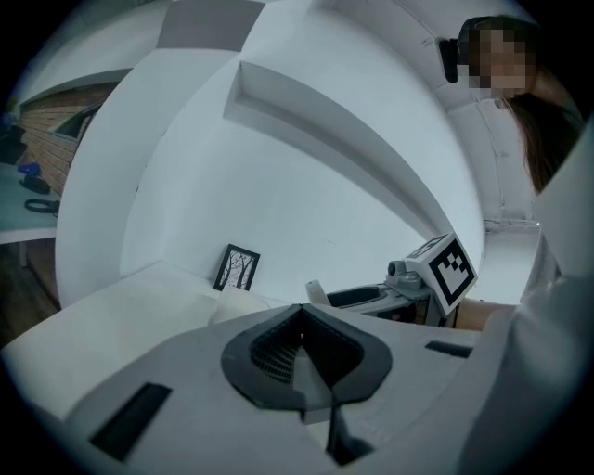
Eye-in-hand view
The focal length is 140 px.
Of the container seen at 232,301 and pixel 373,280, the camera is closer to the container seen at 232,301.
The distance from the camera to pixel 342,124 exceeds that to pixel 368,293 by 26 cm.
The direct distance between the container seen at 232,301 and pixel 300,121 works out to 67 cm.
From pixel 373,280 to pixel 399,263 it is 60 cm.
The z-distance from the camera to pixel 300,121 is 49 cm.
In camera coordinates, pixel 271,109 has a depth of 45 cm.
The camera sees pixel 399,263 at a depth of 16 cm.
In camera coordinates, pixel 196,272 has a depth of 41 cm.
